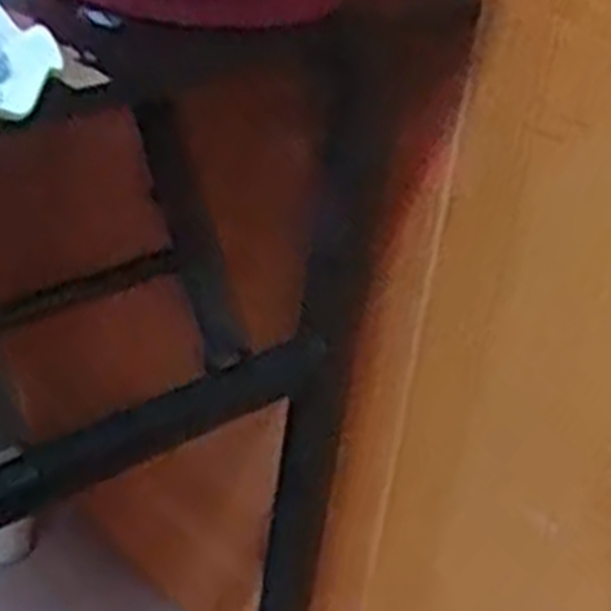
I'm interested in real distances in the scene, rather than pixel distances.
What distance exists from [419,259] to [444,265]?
18mm

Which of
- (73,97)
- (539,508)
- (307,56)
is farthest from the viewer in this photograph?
(539,508)

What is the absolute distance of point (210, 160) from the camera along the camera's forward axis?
69.5cm

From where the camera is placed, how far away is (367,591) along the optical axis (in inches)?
40.15

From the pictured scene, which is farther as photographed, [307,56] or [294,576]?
[294,576]

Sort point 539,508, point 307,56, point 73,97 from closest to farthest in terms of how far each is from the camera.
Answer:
1. point 73,97
2. point 307,56
3. point 539,508

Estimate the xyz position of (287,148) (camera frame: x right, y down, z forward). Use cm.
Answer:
(-1.2, -9.5, 71.4)

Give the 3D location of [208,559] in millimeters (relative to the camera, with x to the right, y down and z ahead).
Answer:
(-102, 268, 1221)

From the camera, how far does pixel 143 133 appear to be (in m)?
0.722

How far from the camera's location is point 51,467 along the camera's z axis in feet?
2.194

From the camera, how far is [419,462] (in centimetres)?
94.0

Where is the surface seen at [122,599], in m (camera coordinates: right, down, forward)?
(-0.194, 0.312, 1.220)

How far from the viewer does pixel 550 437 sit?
86.1cm

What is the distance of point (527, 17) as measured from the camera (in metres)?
0.713

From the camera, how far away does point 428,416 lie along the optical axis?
91.2 cm

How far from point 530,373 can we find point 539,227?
11.8 centimetres

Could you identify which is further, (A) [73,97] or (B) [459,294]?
(B) [459,294]

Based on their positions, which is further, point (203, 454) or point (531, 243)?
point (203, 454)

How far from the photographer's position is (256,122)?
69.6 centimetres

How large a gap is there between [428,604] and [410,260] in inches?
12.89

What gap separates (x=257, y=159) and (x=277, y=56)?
0.064 meters

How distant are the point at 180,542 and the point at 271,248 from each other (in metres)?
0.574
